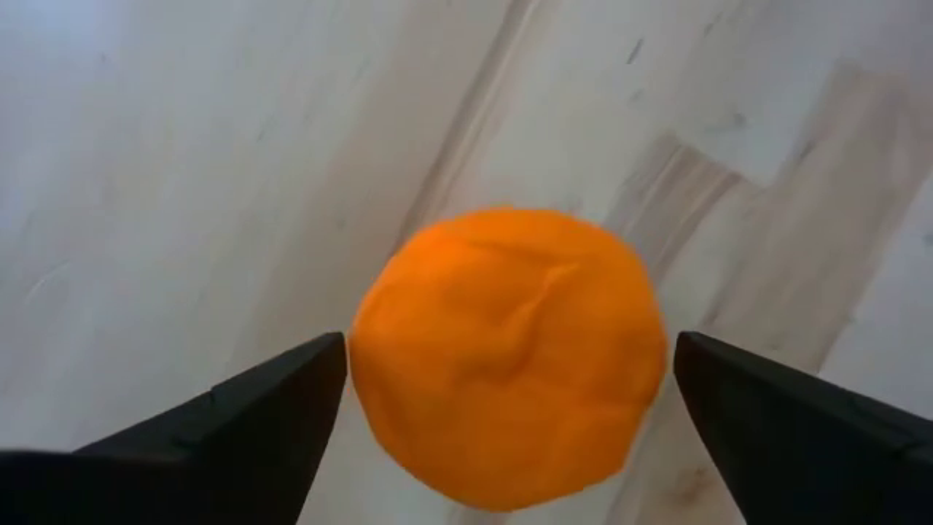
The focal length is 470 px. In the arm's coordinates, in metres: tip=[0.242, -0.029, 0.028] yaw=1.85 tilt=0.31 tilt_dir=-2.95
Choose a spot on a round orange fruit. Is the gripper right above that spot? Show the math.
Round orange fruit: pixel (508, 358)
Spot straight below the gripper: (514, 350)
Gap right in the image ≈ -0.003 m
Gap up in the image ≈ 0.001 m
Image right, in the arm's axes = (cos(yaw), sin(yaw)) = (cos(1.85), sin(1.85)) = (-0.276, 0.961)
Image up, in the arm's axes = (-sin(yaw), cos(yaw)) = (-0.961, -0.276)
Move = gap right × image right + gap up × image up = -0.003 × (-0.276, 0.961) + 0.001 × (-0.961, -0.276) = (0.000, -0.003) m
New position = tip + move = (0.242, -0.029) + (0.000, -0.003) = (0.242, -0.032) m
Distance to move = √(0.000² + (-0.003)²) = 0.003 m
Lined up (within 0.02 m)? 0.003 < 0.02, so yes
